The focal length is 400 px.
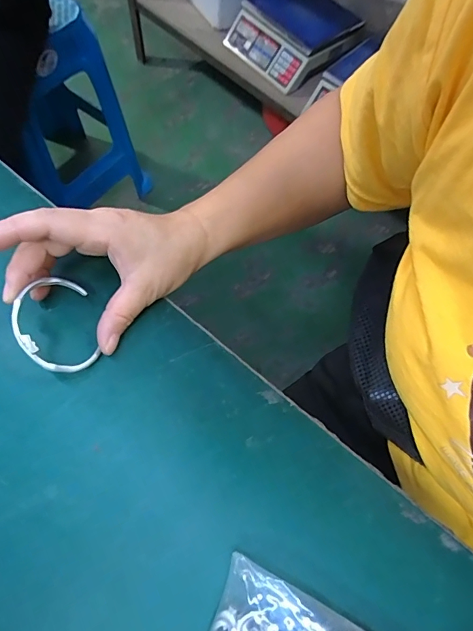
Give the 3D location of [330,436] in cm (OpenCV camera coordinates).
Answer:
(6.4, 8.3, 26.5)

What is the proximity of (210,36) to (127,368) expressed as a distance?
1.254 m

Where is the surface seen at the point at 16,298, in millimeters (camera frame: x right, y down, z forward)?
(-146, -10, 259)

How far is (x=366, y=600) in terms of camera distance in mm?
222

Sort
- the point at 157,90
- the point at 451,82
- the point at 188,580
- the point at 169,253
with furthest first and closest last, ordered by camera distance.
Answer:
the point at 157,90 > the point at 169,253 > the point at 188,580 > the point at 451,82

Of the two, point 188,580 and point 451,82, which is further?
point 188,580

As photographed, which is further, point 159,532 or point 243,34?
point 243,34

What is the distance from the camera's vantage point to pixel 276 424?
26.5 centimetres

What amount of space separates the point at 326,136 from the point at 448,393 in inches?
8.39

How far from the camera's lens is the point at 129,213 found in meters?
0.273

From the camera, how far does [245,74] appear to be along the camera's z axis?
46.81 inches

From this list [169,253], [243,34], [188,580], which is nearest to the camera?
[188,580]

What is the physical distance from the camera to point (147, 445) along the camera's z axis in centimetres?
25.4

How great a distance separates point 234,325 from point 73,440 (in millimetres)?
839

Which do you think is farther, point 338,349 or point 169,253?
point 338,349

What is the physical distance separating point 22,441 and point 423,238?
0.273m

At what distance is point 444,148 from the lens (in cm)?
19.9

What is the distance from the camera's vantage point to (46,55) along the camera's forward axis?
2.642ft

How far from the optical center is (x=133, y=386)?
270 mm

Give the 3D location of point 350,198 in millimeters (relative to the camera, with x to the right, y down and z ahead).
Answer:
(89, -90, 328)

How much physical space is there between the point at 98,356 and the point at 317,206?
0.213m

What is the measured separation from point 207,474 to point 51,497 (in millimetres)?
99

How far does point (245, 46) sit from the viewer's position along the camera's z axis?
116.3 centimetres
